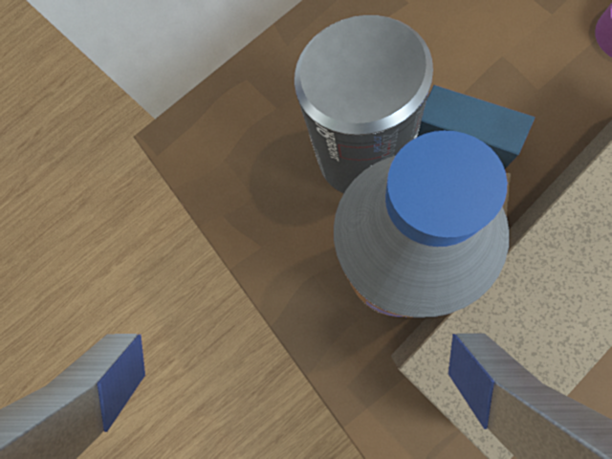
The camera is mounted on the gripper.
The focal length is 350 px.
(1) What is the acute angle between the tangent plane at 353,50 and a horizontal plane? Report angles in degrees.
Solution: 0
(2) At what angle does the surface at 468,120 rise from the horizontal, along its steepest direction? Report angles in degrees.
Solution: 0
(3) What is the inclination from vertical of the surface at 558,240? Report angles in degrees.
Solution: 90
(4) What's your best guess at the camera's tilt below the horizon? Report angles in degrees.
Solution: 73
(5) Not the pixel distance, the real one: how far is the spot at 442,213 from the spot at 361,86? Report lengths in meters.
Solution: 0.12
